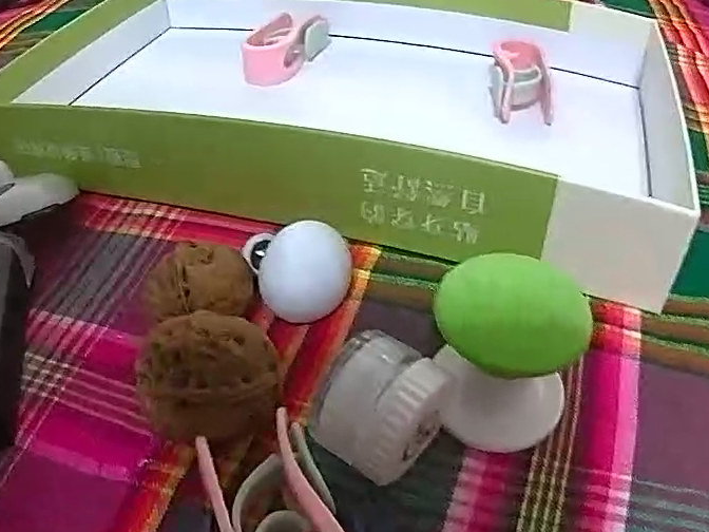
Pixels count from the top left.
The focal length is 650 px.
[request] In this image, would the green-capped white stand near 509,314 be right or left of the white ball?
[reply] right
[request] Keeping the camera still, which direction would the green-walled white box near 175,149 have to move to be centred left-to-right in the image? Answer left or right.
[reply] right
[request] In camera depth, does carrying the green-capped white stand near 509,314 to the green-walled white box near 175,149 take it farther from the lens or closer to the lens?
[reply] farther
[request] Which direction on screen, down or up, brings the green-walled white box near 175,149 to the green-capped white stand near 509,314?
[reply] down
